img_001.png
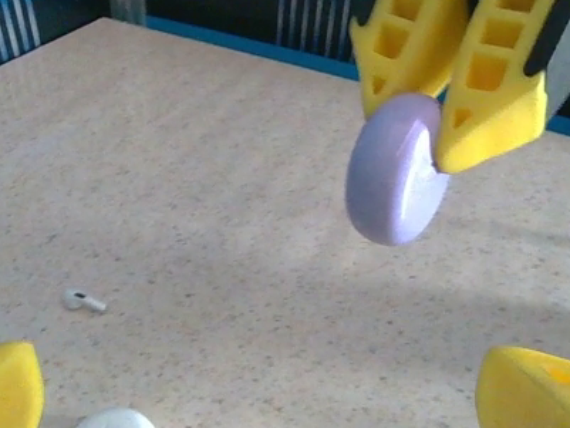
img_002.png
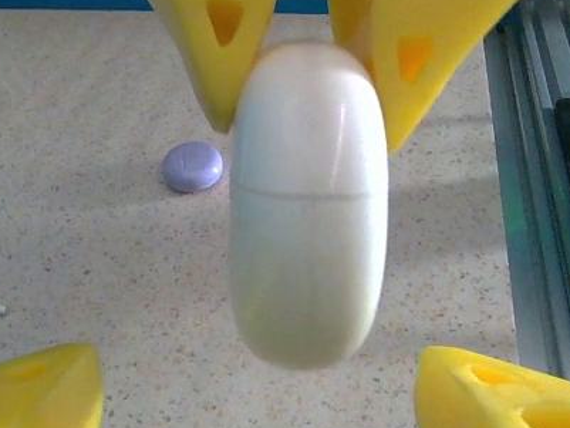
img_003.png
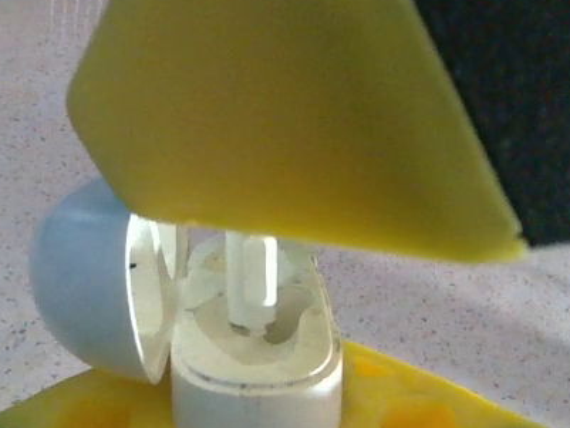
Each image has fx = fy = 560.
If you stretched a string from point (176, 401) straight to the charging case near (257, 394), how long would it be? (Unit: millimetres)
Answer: about 11 millimetres
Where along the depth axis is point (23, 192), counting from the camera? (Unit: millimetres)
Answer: about 366 millimetres
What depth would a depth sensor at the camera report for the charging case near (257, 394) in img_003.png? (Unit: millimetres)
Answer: about 57 millimetres
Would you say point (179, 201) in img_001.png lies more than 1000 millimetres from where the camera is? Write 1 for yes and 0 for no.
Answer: 0
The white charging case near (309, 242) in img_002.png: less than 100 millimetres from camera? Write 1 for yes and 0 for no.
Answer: 1
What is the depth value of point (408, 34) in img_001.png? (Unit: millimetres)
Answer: about 174 millimetres
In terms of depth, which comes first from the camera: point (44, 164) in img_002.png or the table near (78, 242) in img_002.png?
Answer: the table near (78, 242) in img_002.png
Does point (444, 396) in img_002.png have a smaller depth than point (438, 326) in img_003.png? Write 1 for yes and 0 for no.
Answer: 1
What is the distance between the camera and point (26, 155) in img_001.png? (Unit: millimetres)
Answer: about 520 millimetres
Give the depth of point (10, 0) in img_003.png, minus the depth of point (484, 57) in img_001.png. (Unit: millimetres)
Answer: 415 millimetres
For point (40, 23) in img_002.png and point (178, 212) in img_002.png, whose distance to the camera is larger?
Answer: point (40, 23) in img_002.png
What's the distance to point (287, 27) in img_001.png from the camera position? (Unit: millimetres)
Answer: about 747 millimetres
